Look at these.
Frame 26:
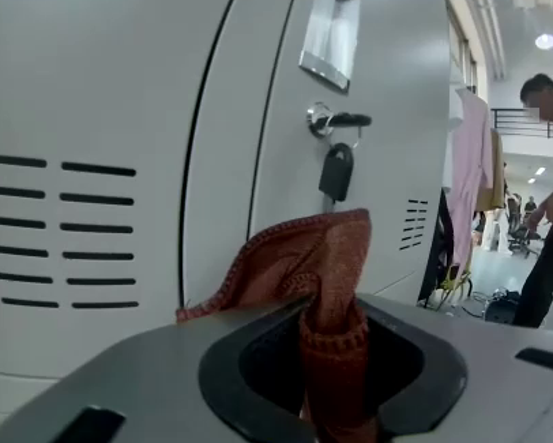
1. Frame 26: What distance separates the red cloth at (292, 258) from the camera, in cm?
10.4
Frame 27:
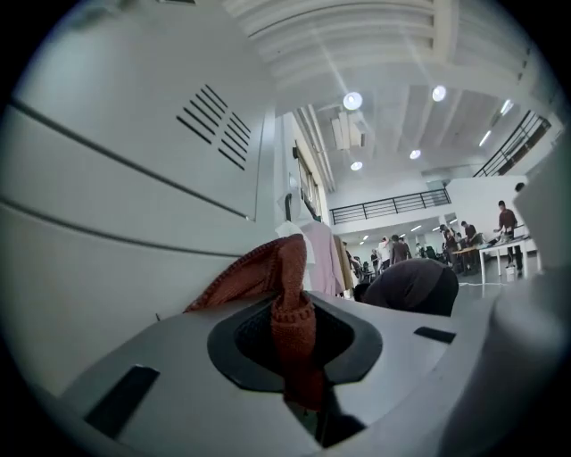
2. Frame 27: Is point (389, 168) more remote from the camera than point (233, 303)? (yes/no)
yes
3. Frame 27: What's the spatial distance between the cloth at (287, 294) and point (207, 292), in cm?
5.0
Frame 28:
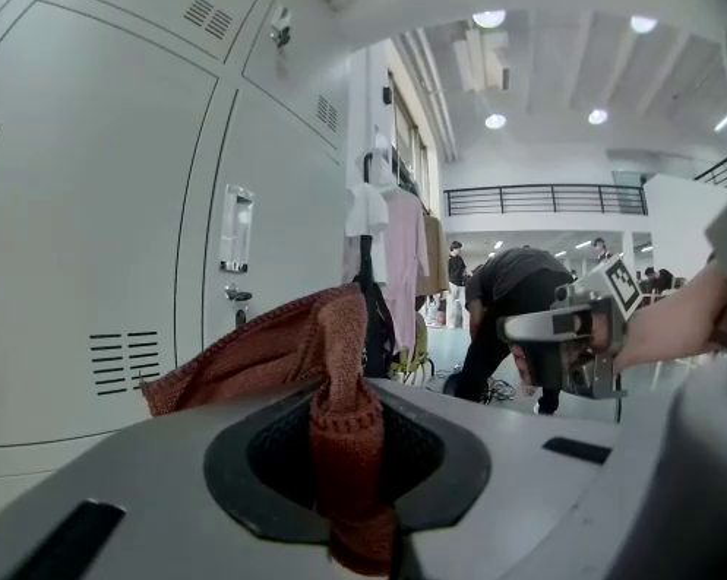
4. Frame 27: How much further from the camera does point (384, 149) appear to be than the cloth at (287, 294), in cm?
386.3
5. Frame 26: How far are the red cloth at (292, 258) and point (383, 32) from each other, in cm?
19.4
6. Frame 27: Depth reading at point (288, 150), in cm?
191.7
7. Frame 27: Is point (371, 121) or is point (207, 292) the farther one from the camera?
point (371, 121)
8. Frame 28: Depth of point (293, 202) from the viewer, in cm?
32.5
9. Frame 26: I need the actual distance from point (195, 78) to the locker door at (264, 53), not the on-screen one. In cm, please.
3.7
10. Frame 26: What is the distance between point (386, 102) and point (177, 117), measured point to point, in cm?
15.2
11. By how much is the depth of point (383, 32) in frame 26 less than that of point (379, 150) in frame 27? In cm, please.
393.2
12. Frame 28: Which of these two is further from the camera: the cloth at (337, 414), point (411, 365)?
point (411, 365)
